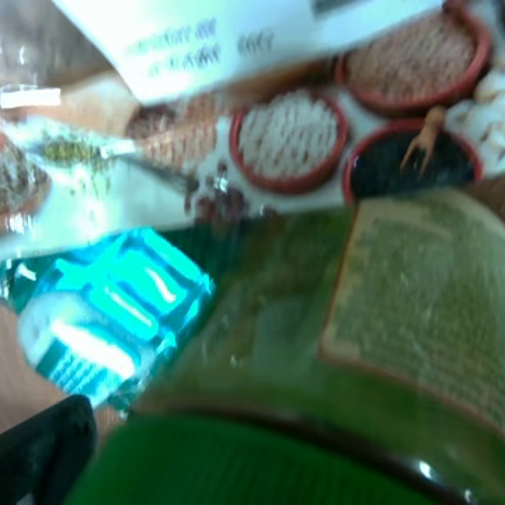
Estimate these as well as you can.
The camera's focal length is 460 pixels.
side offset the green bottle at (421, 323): Right by 17 mm.
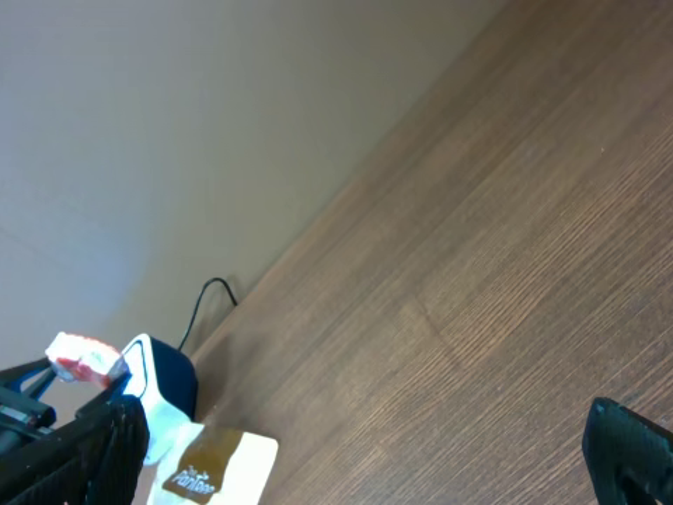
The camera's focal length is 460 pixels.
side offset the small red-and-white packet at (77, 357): Left by 279 mm.
